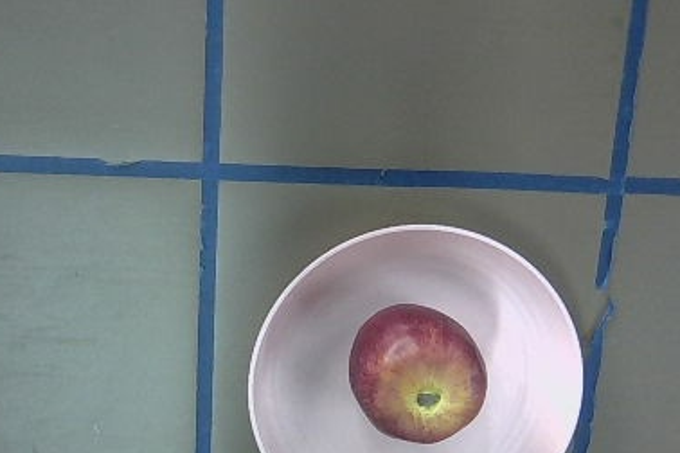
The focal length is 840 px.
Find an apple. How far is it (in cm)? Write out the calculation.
Position in the image: (416, 364)
Edges: (376, 312), (455, 432)
Apparent size = √((455 - 376)² + (432 - 312)²) = 144 px
Physical size ≈ 7.7 cm
Distance = focal length · physical size / apparent size = 840 · 7.7 / 144 = 44.9 cm
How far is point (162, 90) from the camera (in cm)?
47.5
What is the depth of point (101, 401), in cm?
51.5
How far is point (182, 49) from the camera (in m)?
0.470
